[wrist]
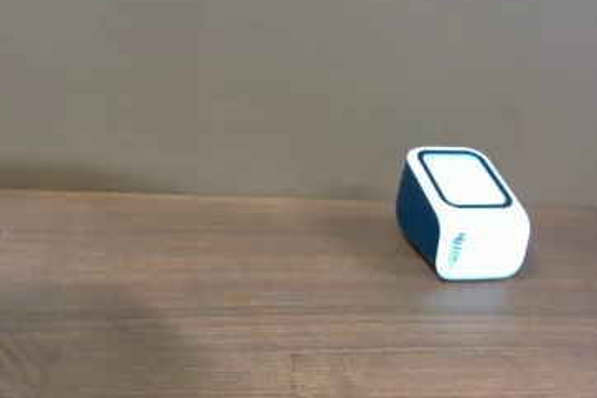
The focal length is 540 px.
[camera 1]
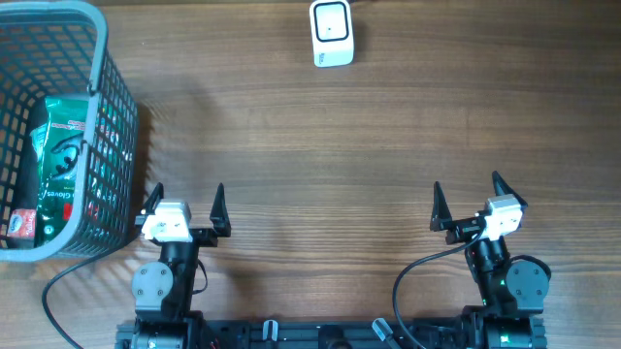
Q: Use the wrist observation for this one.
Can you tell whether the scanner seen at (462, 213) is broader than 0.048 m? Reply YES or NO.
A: YES
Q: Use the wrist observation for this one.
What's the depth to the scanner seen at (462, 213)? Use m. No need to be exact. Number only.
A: 0.47
